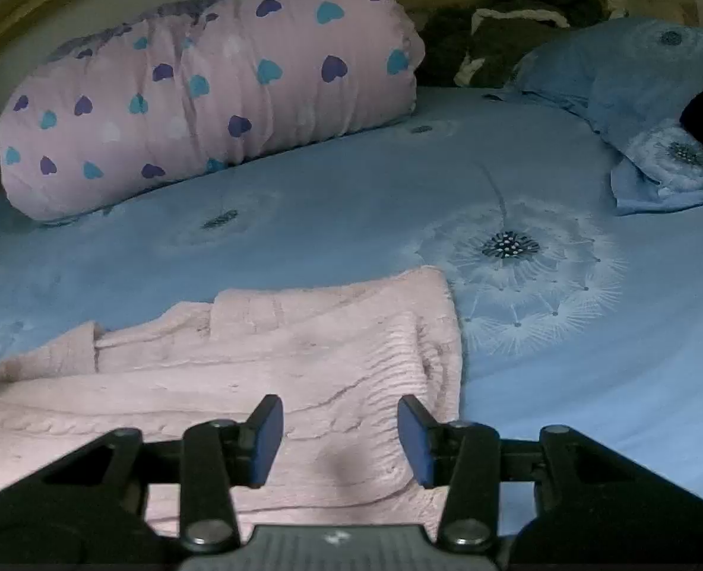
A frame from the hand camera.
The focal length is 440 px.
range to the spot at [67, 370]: 322 millimeters.
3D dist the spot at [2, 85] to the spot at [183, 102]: 1120 millimeters.
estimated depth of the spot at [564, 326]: 247 millimeters.
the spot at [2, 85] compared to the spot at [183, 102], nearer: The spot at [183, 102].
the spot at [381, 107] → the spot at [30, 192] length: 727 millimeters.
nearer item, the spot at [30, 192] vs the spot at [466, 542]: The spot at [466, 542].
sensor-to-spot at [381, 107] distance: 720 millimeters.
